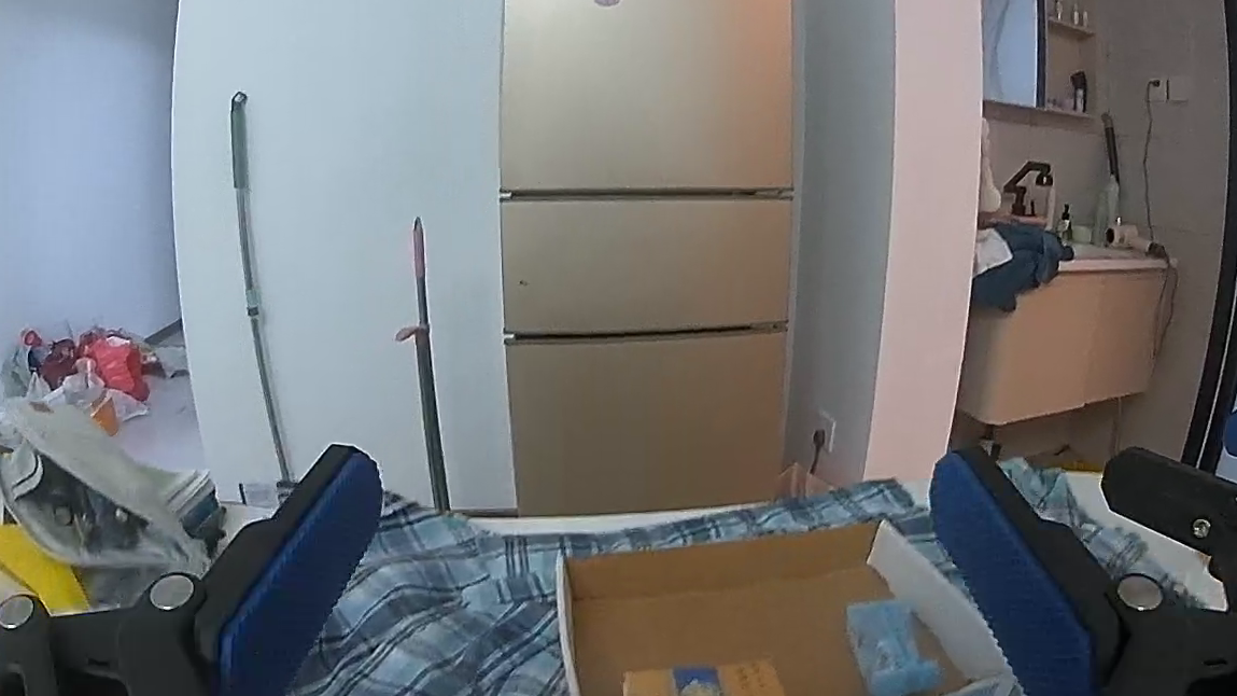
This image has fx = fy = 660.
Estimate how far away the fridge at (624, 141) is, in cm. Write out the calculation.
True span: about 51.5 cm
Edges: (501, 141), (791, 141)
Span in pixels = 791 - 501 = 290 px
Distance from the camera = focal length * true span / span in pixels = 660 * 51.5 / 290 = 117.2 cm
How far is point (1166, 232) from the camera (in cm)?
168.8
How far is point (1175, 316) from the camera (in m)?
1.646
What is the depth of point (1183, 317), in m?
1.610
